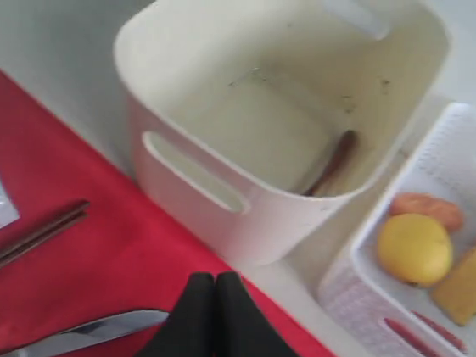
### From the camera's view, is it false that the cheese block @ (460,294) is to the right of the gripper?
No.

### If you kept only the pixel columns with index above width / 2, would the cheese block @ (460,294) still be visible?
Yes.

### From the camera's perspective, should a hand pushing the lemon sideways away from the gripper start on its right or left side?
Left.

